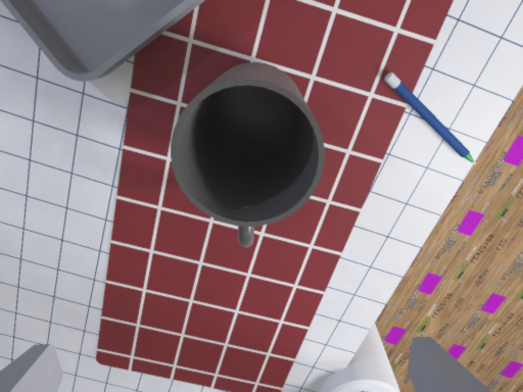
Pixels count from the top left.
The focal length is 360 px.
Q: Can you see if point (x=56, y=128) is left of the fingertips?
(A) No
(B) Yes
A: B
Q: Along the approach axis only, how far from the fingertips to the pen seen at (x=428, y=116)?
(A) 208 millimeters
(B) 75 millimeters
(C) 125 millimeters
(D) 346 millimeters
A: A
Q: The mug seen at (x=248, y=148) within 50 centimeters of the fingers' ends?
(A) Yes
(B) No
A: A
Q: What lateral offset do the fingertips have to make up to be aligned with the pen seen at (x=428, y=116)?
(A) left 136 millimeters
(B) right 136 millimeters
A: B
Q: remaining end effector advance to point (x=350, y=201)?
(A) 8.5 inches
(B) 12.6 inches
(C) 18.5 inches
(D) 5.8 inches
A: A
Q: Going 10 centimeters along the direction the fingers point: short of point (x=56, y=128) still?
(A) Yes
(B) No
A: A
